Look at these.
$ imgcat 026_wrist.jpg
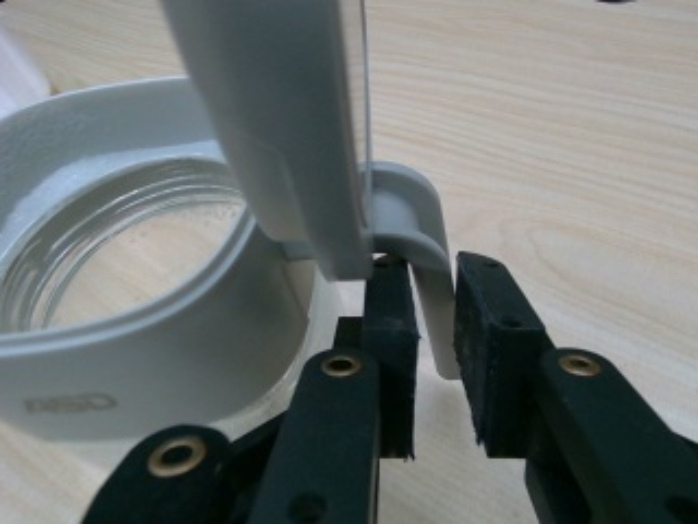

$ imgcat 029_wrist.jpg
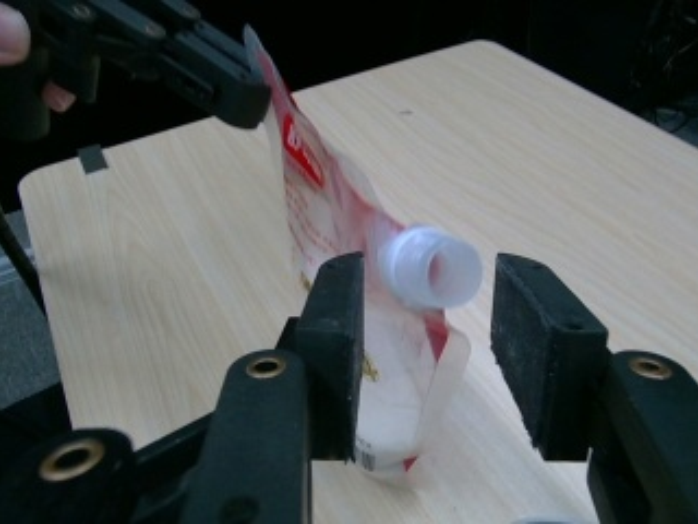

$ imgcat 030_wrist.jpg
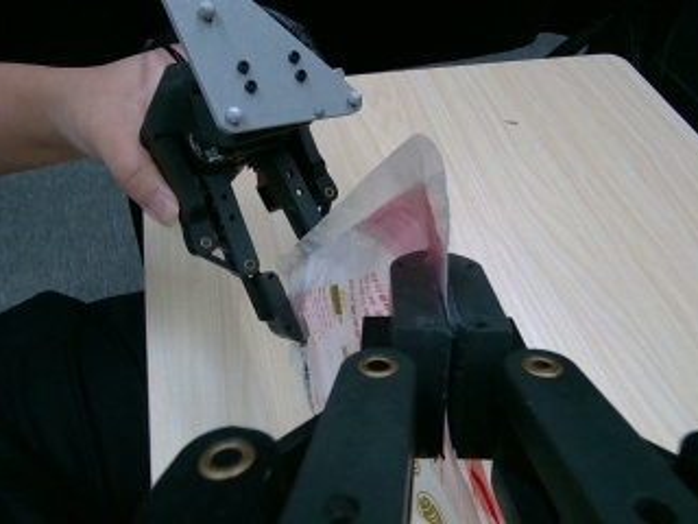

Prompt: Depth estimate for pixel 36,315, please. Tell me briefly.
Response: About 43.8 cm.

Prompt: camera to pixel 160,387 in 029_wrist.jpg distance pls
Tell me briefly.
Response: About 31.1 cm from the camera.

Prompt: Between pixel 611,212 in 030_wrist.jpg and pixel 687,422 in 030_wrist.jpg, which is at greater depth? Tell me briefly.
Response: It's pixel 611,212 in 030_wrist.jpg.

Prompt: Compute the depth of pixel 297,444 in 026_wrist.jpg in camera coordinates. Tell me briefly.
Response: The depth is 5.6 cm.

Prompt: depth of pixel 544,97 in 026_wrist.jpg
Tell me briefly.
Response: It's roughly 26.0 cm from the lens.

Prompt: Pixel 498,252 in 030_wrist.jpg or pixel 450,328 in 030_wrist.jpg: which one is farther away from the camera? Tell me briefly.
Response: Pixel 498,252 in 030_wrist.jpg.

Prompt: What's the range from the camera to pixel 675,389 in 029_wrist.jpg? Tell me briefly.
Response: Approximately 5.9 cm.

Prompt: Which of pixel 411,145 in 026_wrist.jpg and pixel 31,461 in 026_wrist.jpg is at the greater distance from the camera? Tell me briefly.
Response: Pixel 411,145 in 026_wrist.jpg is deeper.

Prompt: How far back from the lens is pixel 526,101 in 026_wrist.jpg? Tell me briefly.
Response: Depth: 26.0 cm.

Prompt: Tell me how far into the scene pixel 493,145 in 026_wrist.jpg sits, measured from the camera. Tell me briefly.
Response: Estimated at 24.1 cm.

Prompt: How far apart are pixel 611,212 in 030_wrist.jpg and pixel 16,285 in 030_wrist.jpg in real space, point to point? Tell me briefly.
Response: I get 118.4 cm.

